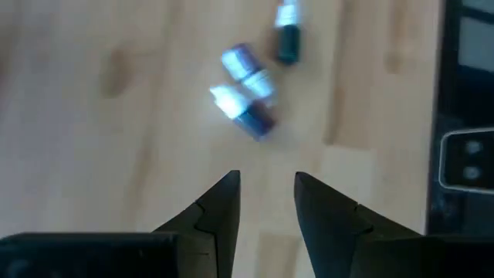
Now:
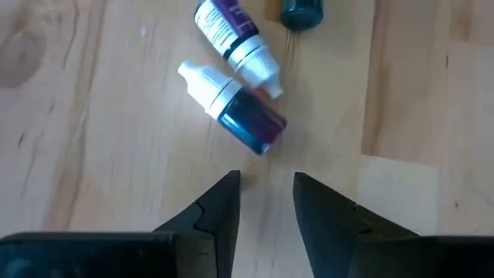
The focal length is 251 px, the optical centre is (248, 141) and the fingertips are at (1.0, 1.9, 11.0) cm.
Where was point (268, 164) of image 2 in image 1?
[264, 150]
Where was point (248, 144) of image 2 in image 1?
[251, 136]
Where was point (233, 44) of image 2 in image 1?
[247, 75]
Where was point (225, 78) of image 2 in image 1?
[240, 95]
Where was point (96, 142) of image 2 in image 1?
[160, 136]
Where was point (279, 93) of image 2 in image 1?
[273, 105]
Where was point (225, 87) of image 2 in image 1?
[240, 101]
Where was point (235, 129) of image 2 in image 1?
[244, 126]
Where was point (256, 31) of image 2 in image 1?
[261, 68]
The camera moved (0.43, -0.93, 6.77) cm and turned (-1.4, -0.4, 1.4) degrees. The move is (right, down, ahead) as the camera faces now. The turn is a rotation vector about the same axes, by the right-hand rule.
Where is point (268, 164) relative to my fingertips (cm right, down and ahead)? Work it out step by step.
Match in image 1: (264, 150)
Lens distortion: small
Corrected for the turn = (264, 150) rotated by (1.4, 0.4, -1.4) degrees = (266, 143)
Shift in y = 143 - 164 = -21 px
Pixels from centre = 143 - 141 = 2 px
Depth = (focal length × move down - pixels from centre × move ahead) / shift = (251 × (-0.93) - 2 × 6.77) / (-21) = (-233.43 - 13.54) / (-21) = -246.97 / (-21) = 11.8 cm
Right of the camera = (x - centre x) × depth / focal length = (268 - 248) × 11.8 / 251 = 0.9 cm
Down from the camera = (y - centre y) × depth / focal length = (164 - 141) × 11.8 / 251 = 1.1 cm
From the fingertips = (right, down, depth) - fingertips = (0.9, 1.1, 11.8) - (1.0, 1.9, 11.0) = (-0.1, -0.8, 0.8) cm
Between the fingers? maybe
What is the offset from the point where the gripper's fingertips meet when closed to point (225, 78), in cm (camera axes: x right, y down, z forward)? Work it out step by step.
Match in image 1: (240, 95)
Lens distortion: small
Corrected for the turn = (240, 95) rotated by (1.4, 0.4, -1.4) degrees = (241, 89)
Shift in x = 241 - 225 = 16 px
Pixels from centre = 241 - 248 = -7 px
Depth = (focal length × move right - pixels from centre × move ahead) / shift = (251 × 0.43 - (-7) × 6.77) / 16 = (107.93 - (-47.39)) / 16 = 155.32 / 16 = 9.7 cm
Right of the camera = (x - centre x) × depth / focal length = (225 - 248) × 9.7 / 251 = -0.9 cm
Down from the camera = (y - centre y) × depth / focal length = (78 - 141) × 9.7 / 251 = -2.4 cm
From the fingertips = (right, down, depth) - fingertips = (-0.9, -2.4, 9.7) - (1.0, 1.9, 11.0) = (-1.9, -4.3, -1.3) cm
Between the fingers? no
